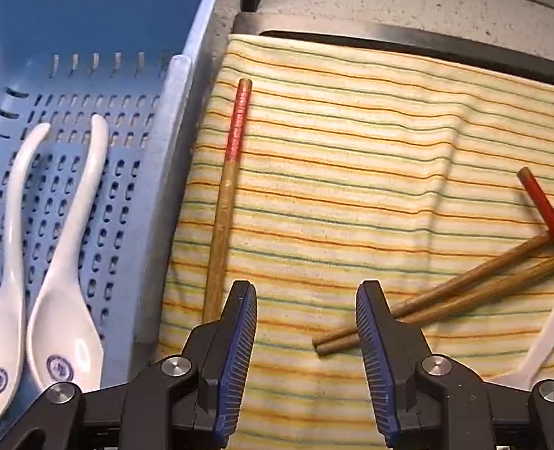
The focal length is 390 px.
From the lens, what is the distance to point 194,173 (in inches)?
6.89

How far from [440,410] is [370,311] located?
0.129 feet

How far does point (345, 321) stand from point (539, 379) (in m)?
0.099

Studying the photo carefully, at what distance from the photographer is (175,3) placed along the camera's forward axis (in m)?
0.193

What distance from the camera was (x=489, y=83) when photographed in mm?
195

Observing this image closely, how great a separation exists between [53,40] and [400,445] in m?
0.287

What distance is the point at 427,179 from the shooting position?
0.174 m

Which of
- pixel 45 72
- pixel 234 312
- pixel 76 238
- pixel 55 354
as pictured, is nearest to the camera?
pixel 234 312

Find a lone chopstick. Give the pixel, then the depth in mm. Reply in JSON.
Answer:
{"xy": [229, 174], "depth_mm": 171}

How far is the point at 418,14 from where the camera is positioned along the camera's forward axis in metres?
0.269

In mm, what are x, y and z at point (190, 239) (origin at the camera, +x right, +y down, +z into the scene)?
(-38, 7, 167)

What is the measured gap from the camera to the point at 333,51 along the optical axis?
19.7 cm

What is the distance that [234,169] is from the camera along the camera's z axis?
0.172m

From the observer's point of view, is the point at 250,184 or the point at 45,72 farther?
the point at 45,72

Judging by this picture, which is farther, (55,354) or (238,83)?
(238,83)

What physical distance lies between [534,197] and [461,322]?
7.2 centimetres

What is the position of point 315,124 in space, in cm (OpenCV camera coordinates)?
(1.9, -4.9, 18.6)

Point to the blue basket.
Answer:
(187, 123)

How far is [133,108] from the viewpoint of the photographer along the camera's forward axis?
220 millimetres
